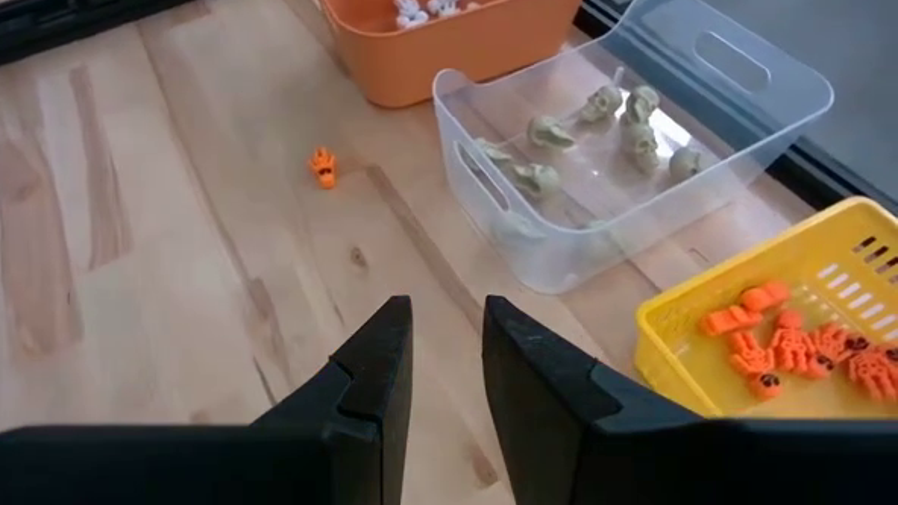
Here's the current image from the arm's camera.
Moving the orange bin at pixel (484, 41) over to the yellow bin at pixel (832, 257) requires a horizontal shift in the frame to the right.
The way the orange bin at pixel (484, 41) must go, vertically in the frame, to land at the yellow bin at pixel (832, 257) is down.
